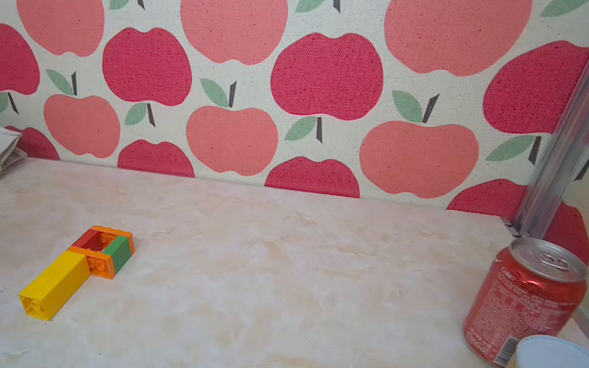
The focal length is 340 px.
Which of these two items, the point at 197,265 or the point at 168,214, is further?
the point at 168,214

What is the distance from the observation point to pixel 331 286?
1.464 feet

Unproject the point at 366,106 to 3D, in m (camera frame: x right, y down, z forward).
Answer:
(0.118, -0.126, 0.639)

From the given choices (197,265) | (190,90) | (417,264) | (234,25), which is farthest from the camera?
(190,90)

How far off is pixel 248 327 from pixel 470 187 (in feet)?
1.668

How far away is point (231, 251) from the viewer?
1.572 ft

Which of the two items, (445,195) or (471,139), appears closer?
(471,139)

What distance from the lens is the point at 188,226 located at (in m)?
0.517

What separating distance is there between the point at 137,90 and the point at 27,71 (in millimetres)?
242

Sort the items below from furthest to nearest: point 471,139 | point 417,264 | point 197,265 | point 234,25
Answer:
point 471,139 > point 234,25 > point 417,264 > point 197,265

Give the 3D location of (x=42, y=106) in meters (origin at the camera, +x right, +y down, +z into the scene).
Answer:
(-0.536, -0.156, 0.631)

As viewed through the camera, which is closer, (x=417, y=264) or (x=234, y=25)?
(x=417, y=264)

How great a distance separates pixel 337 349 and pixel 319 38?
0.452m

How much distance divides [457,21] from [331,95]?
205 millimetres

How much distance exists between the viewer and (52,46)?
584mm

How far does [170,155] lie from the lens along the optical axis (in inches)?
26.42

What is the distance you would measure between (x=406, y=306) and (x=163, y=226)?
0.359m

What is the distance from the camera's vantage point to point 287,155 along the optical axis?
67.4 centimetres

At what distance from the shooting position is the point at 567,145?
0.633m

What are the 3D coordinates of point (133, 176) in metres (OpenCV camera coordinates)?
(-0.333, -0.016, 0.641)

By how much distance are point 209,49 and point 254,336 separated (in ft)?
1.501

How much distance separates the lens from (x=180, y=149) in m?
0.666

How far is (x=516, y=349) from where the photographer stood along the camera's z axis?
0.334 metres
